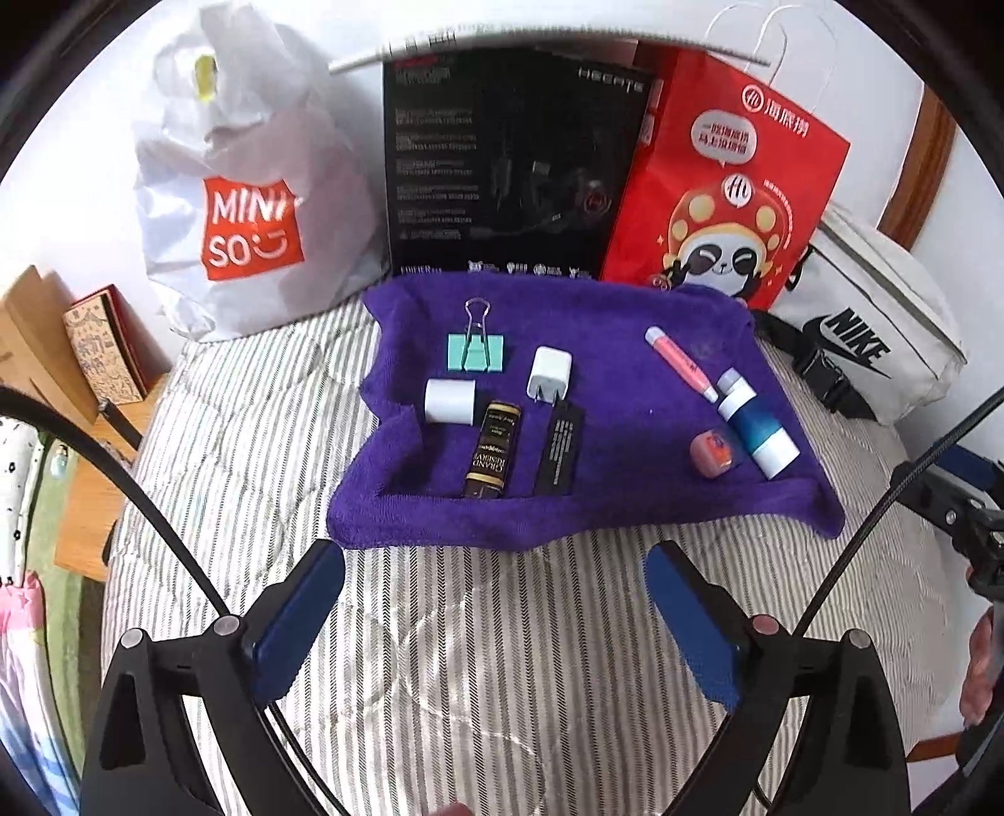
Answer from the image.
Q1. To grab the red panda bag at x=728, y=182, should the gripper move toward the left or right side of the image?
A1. right

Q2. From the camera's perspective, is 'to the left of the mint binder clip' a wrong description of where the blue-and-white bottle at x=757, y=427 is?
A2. yes

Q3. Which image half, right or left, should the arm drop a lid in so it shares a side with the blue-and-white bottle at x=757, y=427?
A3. right

